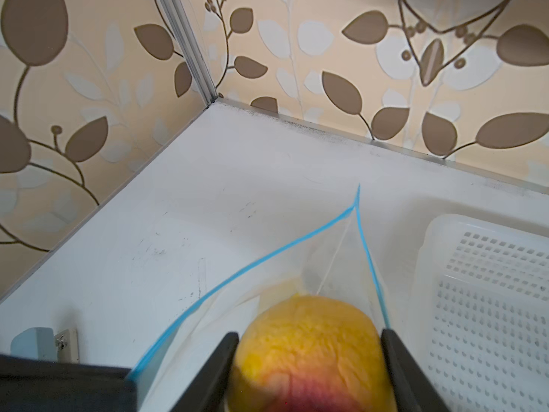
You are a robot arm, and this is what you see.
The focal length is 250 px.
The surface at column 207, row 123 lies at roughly 72.1cm from the camera.
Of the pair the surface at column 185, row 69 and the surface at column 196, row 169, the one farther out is the surface at column 185, row 69.
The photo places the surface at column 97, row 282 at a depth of 50.6cm.
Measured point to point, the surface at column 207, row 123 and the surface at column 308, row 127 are 28.0cm apart.
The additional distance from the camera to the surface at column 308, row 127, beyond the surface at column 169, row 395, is 27.5cm.
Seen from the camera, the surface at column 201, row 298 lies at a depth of 44.0cm.
